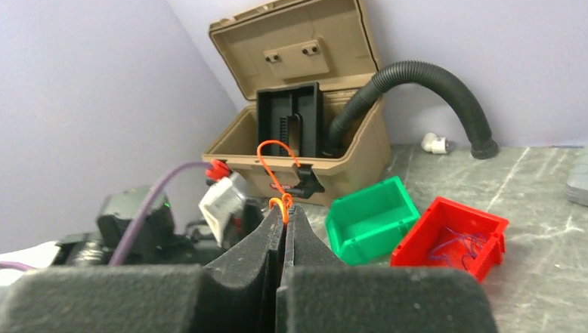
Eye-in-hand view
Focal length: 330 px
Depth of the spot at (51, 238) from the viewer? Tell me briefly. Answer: Looks like 73 centimeters.
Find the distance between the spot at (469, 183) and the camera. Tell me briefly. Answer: Estimated at 66 centimeters.
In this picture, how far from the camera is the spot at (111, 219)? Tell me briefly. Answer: The spot at (111, 219) sits about 33 centimeters away.
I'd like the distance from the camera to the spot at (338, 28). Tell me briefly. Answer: Approximately 71 centimeters.
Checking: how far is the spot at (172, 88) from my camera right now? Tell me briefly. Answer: 94 centimeters from the camera.
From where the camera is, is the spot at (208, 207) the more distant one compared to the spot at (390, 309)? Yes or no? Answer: yes
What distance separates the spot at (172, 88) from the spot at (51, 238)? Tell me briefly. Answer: Around 48 centimeters.
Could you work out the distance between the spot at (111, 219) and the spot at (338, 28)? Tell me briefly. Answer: Best guess: 59 centimeters.
